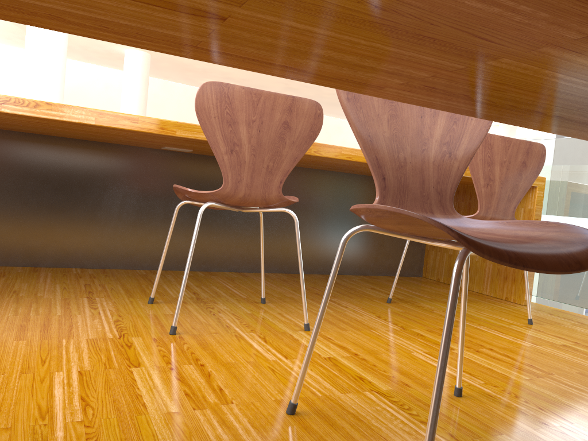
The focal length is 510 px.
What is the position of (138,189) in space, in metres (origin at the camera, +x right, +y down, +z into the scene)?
(-0.70, -0.14, 2.30)

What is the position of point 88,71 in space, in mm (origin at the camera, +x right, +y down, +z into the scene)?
(-3968, -2872, 9815)

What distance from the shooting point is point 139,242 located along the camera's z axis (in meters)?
2.32

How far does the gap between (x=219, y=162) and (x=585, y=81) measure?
3.34 ft

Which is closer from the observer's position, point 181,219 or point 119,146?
point 119,146

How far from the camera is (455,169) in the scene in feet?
3.36

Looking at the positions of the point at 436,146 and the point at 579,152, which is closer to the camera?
the point at 436,146

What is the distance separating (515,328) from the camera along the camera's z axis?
1.88 metres

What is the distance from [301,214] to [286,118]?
1.22 metres

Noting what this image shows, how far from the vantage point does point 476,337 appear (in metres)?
1.68

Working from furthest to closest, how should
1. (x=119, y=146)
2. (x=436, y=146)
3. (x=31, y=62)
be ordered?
(x=31, y=62) → (x=119, y=146) → (x=436, y=146)

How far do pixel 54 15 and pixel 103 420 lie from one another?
65 centimetres

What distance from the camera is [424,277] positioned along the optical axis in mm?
3014

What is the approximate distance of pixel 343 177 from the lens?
108 inches

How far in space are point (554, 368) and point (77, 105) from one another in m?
10.0

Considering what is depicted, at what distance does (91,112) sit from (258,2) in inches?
49.6

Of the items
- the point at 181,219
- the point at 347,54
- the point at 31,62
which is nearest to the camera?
the point at 347,54

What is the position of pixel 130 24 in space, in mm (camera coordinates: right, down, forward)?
(-162, -194, 505)

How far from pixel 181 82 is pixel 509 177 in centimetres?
952

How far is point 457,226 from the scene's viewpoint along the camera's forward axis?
38.9 inches

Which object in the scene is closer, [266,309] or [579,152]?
[266,309]

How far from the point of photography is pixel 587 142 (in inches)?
90.3

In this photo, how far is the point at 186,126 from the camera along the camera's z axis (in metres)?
1.64
